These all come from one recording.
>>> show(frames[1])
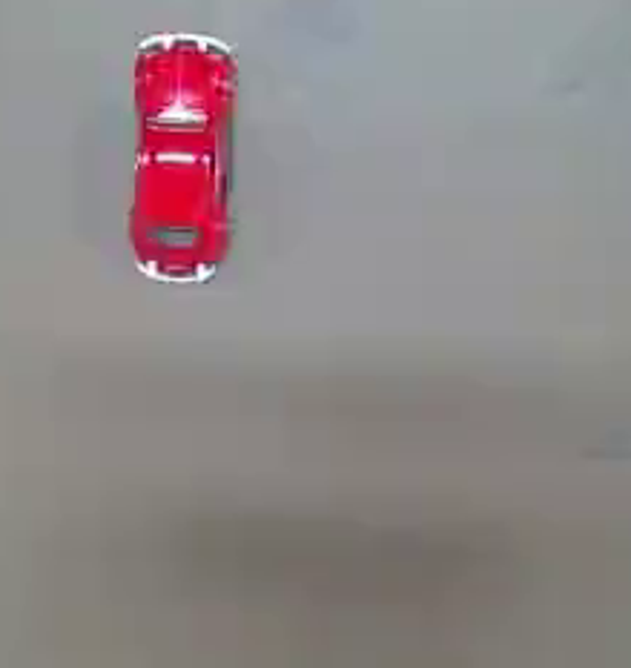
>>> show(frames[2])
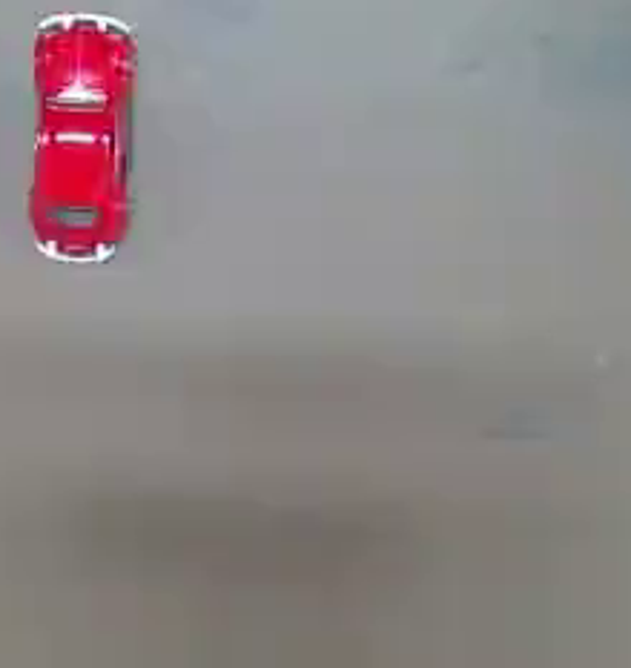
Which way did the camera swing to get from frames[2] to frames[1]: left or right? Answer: left
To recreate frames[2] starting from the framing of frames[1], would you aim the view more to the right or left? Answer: right
